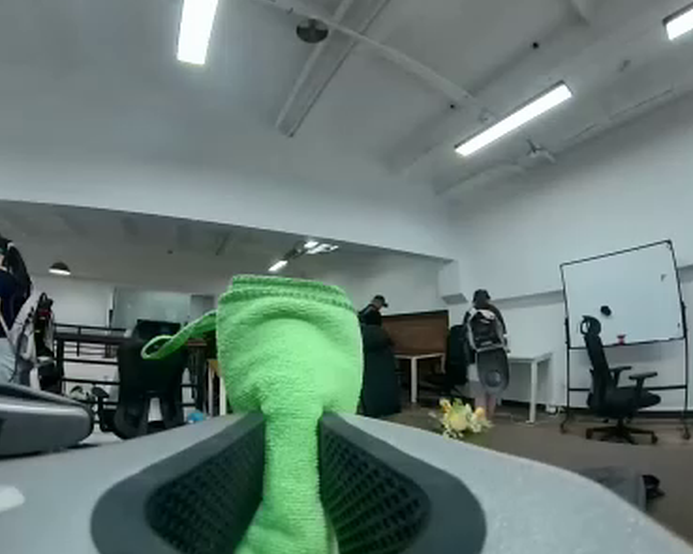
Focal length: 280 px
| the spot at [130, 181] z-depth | 1.9 m |
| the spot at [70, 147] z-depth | 1.6 m |
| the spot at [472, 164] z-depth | 3.6 m |
